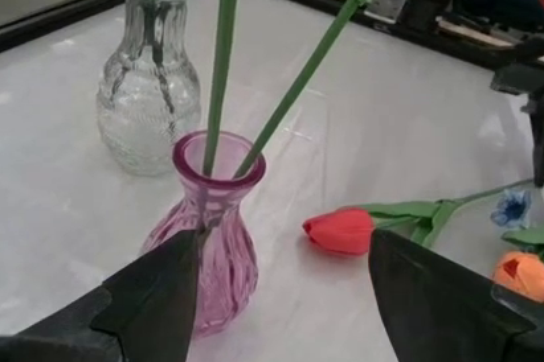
lateral correction for the stem at pixel column 351, row 3 (inches):
right by 1
axial distance tip to the stem at pixel column 351, row 3 (inches):
2
the pink vase fingertip range (inches):
3
